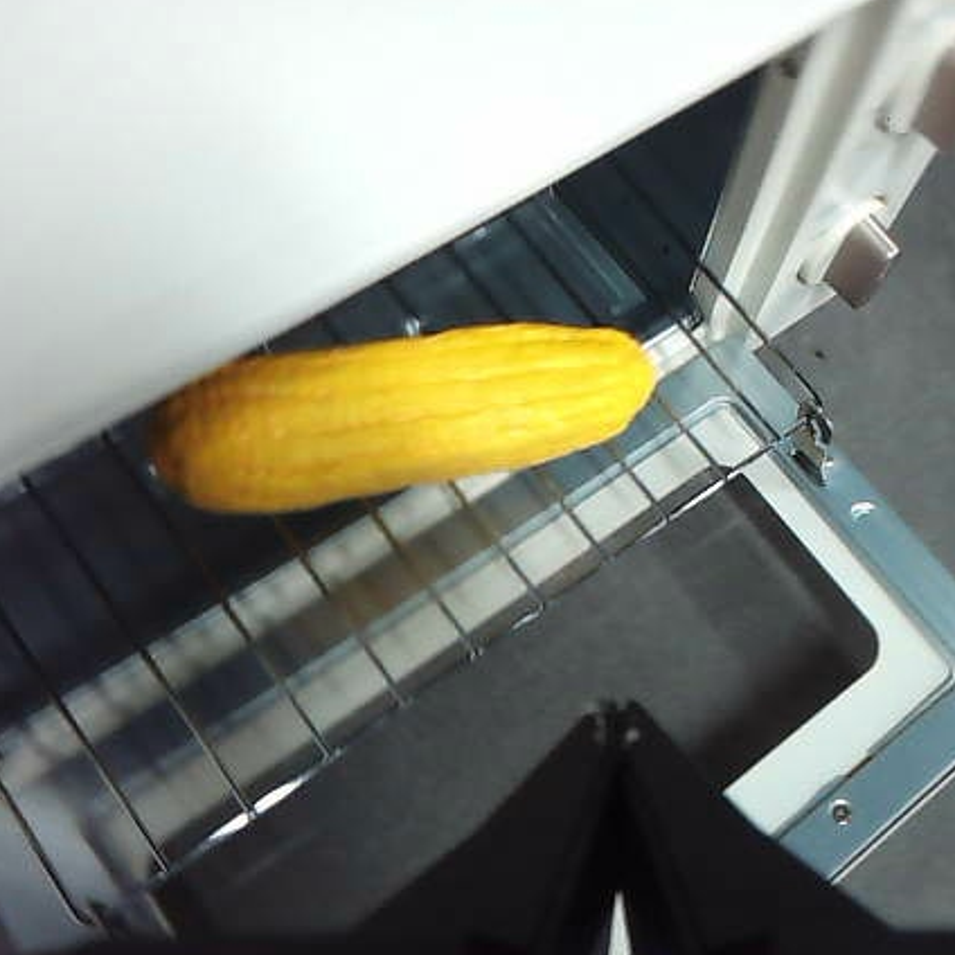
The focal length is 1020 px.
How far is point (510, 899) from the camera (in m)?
0.084
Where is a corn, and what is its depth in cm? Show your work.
Position in the image: (320, 426)
Edge pixels: (152, 450), (654, 381)
Apparent size = sqrt((654 - 152)^2 + (450 - 381)^2) = 507 px
Real size ≈ 13.6 cm
Distance = focal length * real size / apparent size = 1020 * 13.6 / 507 = 27.4 cm
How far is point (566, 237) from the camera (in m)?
0.366
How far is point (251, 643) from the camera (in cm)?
34.4
